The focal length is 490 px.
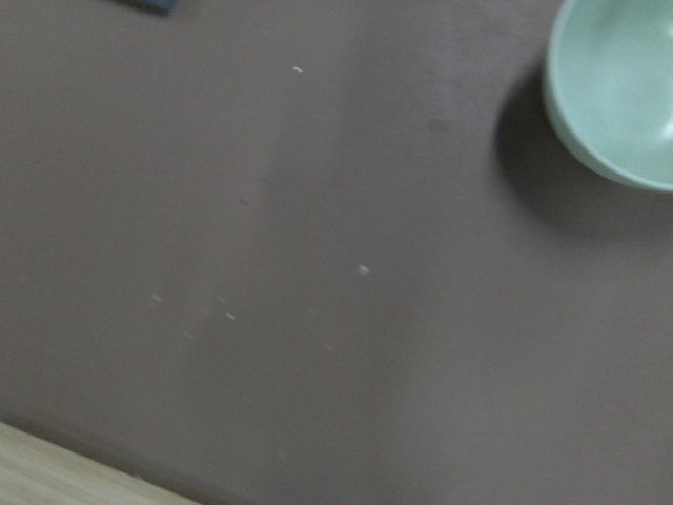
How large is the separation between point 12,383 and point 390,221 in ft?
0.89

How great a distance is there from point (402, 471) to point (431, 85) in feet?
0.78

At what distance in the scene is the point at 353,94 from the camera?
0.31 metres

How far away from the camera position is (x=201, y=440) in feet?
1.01

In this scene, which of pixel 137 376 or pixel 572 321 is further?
pixel 137 376

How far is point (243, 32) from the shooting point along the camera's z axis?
31.7cm

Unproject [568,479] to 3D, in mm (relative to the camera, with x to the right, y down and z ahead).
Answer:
(136, 135, 286)

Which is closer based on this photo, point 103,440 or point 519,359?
point 519,359

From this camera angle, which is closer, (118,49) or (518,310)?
(518,310)

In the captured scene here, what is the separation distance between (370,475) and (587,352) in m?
0.15

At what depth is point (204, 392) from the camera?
309 millimetres

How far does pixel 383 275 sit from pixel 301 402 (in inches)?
3.71

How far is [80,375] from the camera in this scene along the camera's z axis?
0.32m

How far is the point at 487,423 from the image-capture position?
292 mm

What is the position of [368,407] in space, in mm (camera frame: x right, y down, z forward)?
(19, 96, 299)

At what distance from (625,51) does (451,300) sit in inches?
7.21

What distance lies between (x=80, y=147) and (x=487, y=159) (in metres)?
0.27

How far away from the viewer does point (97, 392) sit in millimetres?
315

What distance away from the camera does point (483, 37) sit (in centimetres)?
30.4

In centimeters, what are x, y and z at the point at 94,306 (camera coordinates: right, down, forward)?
(-16.0, 3.7, 31.8)

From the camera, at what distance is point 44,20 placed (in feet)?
1.08
